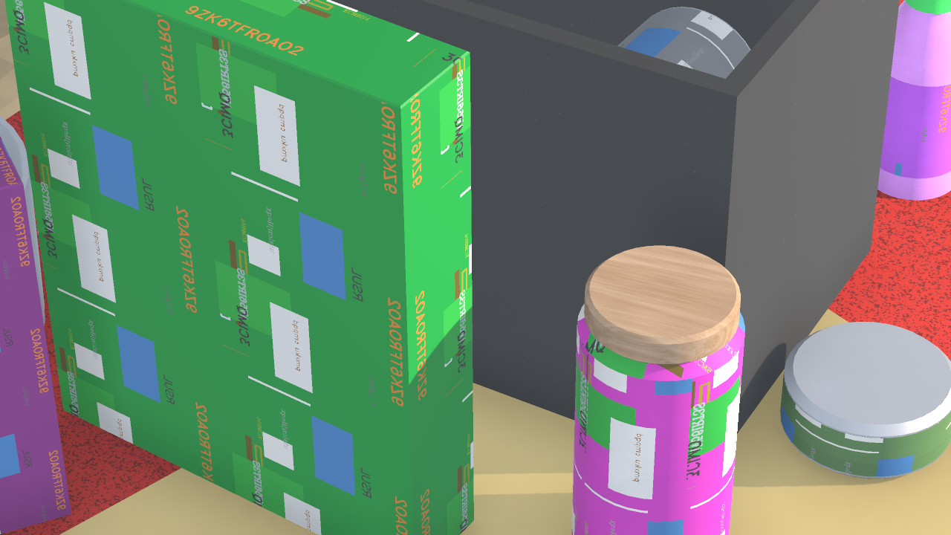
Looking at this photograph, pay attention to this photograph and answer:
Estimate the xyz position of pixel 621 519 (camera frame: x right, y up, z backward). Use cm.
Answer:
(6.5, -11.3, -112.8)

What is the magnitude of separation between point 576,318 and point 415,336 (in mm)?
152

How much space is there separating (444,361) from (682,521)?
0.424 feet

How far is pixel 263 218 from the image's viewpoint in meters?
1.087

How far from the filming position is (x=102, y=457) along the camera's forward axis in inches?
48.59

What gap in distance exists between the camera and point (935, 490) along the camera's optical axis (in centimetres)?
121.2

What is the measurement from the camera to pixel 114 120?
111.0 centimetres

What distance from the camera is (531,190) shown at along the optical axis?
1.180m

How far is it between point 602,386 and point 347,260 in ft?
0.406

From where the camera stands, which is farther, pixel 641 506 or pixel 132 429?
pixel 132 429

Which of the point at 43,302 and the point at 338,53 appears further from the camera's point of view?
the point at 43,302

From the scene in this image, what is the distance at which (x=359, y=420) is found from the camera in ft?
3.686

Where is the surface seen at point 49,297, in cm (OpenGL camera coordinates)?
(-20.6, -1.5, -121.4)

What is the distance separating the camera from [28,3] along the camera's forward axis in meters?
1.101

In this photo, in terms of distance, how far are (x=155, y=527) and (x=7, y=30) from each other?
1834 millimetres

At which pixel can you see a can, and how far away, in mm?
(868,400), 1211 mm

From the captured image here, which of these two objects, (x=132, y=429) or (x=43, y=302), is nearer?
(x=132, y=429)

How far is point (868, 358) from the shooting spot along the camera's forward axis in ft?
4.052
